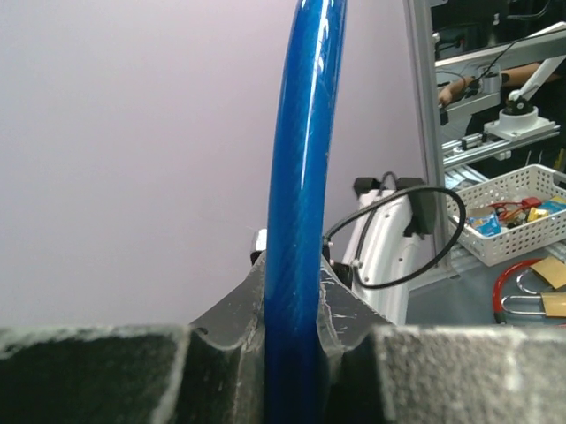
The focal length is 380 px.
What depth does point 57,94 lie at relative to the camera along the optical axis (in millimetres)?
592

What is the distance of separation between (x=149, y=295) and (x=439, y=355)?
0.814m

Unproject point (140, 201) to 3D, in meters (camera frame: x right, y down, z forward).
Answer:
(-0.255, -0.018, 0.689)

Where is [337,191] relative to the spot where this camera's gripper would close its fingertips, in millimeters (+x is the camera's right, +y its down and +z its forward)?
(102, -58, 584)

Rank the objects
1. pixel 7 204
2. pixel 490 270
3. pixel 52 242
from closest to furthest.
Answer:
pixel 7 204
pixel 52 242
pixel 490 270

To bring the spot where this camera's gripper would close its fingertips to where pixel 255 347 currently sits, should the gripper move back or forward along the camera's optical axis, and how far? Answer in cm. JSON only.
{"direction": "back", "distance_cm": 10.8}

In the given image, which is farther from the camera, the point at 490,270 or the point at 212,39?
the point at 490,270

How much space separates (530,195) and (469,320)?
434 millimetres

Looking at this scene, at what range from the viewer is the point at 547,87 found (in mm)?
1243

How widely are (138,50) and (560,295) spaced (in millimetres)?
834

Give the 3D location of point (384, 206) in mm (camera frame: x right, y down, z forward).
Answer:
(127, -7, 471)

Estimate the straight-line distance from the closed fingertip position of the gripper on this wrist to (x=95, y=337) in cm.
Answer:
11.7

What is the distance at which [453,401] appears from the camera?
0.098ft

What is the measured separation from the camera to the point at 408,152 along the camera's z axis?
2.363ft

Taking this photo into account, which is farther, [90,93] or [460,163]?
[460,163]

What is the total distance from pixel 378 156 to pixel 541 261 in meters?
0.402

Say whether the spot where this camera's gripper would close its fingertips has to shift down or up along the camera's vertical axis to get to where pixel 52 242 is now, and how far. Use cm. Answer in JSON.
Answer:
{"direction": "down", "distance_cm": 3.7}

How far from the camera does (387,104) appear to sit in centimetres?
67.3

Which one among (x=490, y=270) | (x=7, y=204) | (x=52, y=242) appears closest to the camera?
(x=7, y=204)

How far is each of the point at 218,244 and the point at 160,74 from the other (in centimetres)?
32.5

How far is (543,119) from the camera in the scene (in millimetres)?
1189

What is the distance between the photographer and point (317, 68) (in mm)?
88

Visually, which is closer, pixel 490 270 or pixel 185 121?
pixel 185 121

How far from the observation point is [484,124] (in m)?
1.290

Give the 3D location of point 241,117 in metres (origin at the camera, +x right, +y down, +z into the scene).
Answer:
(-0.069, -0.162, 0.650)

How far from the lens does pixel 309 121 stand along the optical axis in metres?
0.086

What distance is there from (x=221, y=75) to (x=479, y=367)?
637mm
